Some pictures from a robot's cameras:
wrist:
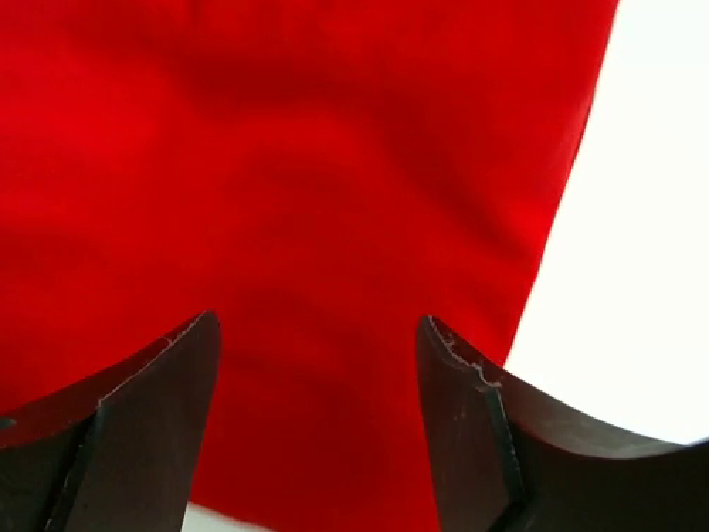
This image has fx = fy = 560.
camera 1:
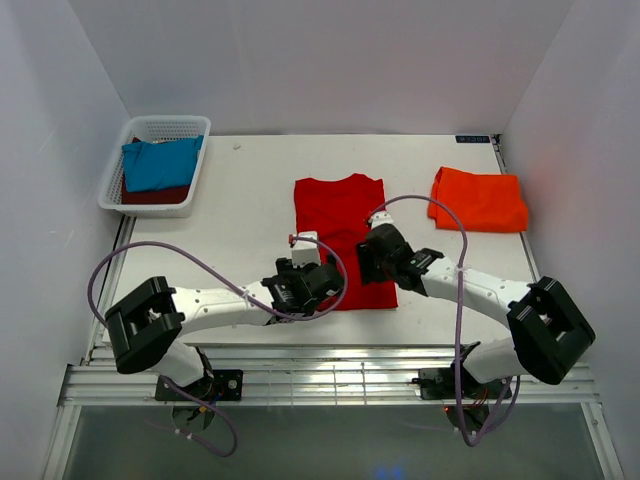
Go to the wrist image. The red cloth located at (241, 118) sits 7.3 inches from the camera.
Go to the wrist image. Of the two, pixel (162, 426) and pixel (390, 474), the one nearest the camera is pixel (162, 426).
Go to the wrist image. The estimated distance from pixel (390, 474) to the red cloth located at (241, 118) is 5.4 inches.
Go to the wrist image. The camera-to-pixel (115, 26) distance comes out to 7.2 inches.
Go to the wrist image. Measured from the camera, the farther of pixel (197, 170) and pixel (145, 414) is pixel (197, 170).
